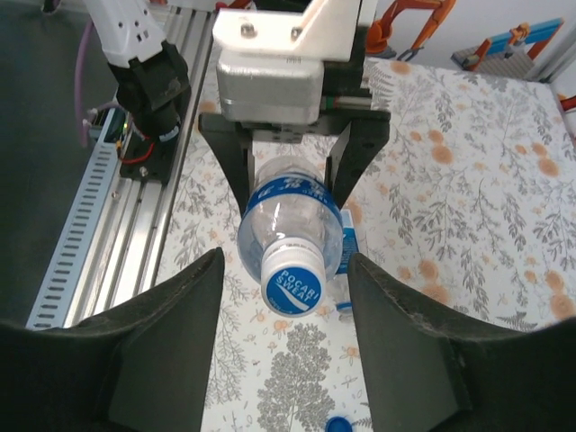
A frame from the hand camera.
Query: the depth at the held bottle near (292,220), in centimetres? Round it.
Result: Maybe 18 cm.
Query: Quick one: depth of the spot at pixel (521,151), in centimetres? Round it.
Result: That's 65 cm.
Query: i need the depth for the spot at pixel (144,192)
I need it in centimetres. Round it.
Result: About 51 cm.
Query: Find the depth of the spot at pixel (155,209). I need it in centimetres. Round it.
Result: Maybe 50 cm.
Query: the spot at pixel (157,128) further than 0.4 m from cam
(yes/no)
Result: Yes.
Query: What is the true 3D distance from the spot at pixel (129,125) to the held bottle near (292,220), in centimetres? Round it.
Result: Roughly 48 cm.
